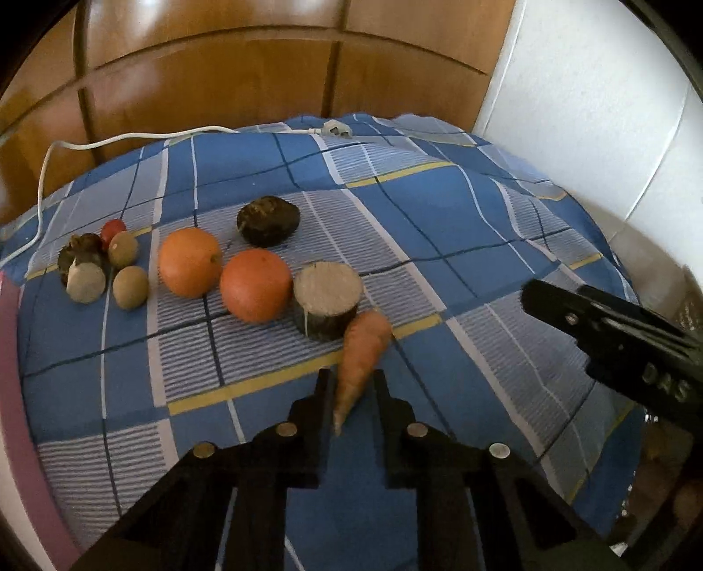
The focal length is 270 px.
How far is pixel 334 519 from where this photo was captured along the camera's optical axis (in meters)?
0.09

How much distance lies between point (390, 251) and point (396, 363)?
87 millimetres

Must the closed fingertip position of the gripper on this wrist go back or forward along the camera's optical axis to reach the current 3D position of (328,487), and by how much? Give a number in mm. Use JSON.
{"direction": "back", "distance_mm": 34}

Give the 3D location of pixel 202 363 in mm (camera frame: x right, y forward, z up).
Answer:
(-75, 122, -29)

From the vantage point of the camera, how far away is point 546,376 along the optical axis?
142mm

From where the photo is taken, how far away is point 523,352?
0.15m

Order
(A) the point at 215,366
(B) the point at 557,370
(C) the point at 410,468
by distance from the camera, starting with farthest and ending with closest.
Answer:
(B) the point at 557,370 > (A) the point at 215,366 > (C) the point at 410,468

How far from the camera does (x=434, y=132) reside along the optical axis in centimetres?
40.0

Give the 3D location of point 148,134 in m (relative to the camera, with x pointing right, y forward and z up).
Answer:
(-0.258, 0.220, 0.221)

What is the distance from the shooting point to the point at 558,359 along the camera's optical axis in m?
0.15

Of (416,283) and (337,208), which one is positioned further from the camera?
(337,208)

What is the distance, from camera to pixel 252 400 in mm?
116

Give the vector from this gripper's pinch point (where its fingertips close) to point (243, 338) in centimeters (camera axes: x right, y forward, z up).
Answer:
(-5.5, 0.3, 1.7)

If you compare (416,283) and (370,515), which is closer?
(370,515)

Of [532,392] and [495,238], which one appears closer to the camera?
[532,392]

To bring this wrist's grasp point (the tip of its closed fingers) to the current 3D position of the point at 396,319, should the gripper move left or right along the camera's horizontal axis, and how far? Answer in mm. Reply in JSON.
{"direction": "right", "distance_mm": 28}

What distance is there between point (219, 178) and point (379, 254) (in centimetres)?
17.5

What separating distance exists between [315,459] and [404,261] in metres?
0.15

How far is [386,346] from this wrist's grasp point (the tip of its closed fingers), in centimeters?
2.4

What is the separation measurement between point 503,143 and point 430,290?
1.806ft

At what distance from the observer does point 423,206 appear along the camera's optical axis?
237mm

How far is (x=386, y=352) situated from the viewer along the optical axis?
0.467 ft

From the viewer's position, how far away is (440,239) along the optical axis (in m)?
0.21

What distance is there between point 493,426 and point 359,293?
10.2cm

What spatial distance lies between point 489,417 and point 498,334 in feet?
0.20

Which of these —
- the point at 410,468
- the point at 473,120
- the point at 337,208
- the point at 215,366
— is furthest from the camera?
the point at 473,120

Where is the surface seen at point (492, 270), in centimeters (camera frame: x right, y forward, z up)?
(11.9, 20.0, 3.0)
